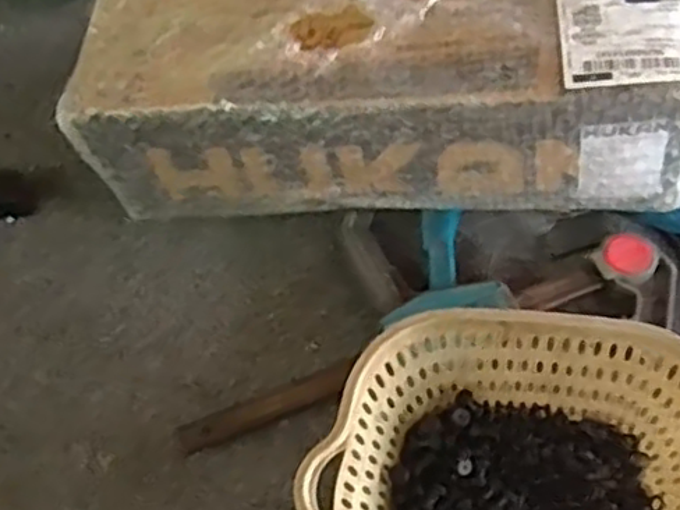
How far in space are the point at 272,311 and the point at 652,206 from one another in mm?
252

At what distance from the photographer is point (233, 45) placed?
0.529 m

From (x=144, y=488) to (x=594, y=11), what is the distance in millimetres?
374

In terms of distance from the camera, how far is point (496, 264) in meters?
0.552

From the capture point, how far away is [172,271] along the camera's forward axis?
594 millimetres

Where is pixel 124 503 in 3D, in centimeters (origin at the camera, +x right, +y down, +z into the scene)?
(-11.9, 14.3, 50.4)

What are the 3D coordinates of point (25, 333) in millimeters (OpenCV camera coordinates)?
(-195, 52, 579)

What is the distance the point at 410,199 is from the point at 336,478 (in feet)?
0.642

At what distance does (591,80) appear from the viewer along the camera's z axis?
1.507ft

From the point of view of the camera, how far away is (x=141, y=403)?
1.767ft

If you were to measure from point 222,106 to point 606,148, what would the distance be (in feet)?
0.726

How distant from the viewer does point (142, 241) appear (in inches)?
23.95

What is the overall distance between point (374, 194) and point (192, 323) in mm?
144

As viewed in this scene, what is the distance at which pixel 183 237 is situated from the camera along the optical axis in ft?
1.994

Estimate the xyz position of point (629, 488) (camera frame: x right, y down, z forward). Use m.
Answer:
(0.161, 0.130, 0.453)

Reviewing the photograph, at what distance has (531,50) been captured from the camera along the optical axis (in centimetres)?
48.3

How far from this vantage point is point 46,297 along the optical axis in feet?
1.948
